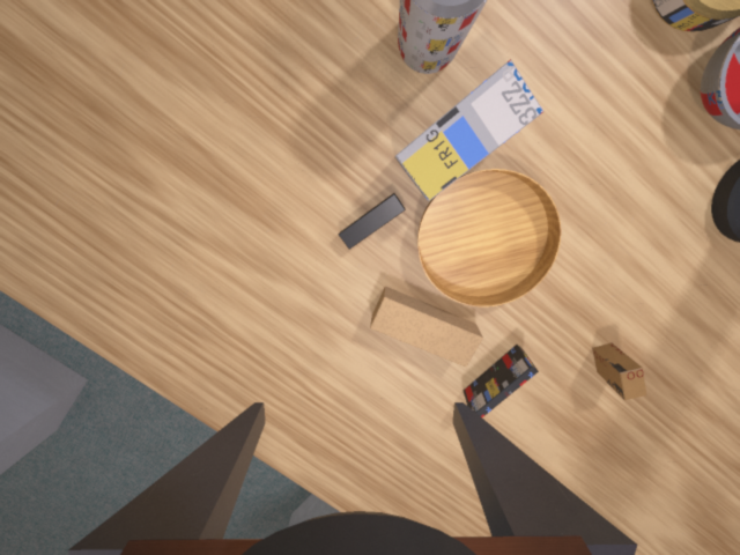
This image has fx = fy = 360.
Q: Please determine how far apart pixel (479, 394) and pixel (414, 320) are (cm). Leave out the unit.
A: 11.4
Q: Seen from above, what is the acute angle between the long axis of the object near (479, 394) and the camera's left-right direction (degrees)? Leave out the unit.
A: 49
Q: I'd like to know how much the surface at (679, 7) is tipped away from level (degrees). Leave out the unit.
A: 90
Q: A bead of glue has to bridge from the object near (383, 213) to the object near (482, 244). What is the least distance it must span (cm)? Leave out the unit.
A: 1.7
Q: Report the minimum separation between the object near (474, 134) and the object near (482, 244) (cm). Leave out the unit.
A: 0.4
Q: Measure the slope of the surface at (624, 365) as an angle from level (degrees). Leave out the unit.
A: 88
